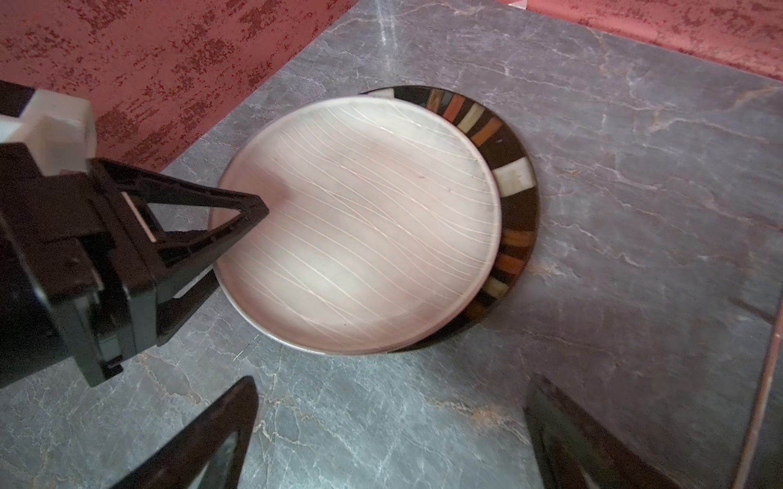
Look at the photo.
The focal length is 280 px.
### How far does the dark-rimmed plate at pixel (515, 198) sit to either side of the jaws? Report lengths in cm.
Right by 9.8cm.

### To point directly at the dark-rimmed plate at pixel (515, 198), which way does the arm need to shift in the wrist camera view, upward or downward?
Up.

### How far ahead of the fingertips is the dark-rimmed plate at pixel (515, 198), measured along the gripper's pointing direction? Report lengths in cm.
Approximately 13.1cm.

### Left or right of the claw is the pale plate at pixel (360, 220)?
Left.

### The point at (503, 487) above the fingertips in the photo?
No.

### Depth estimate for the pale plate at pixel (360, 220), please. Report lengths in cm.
Approximately 21.6cm.

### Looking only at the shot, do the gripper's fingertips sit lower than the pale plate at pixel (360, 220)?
Yes.

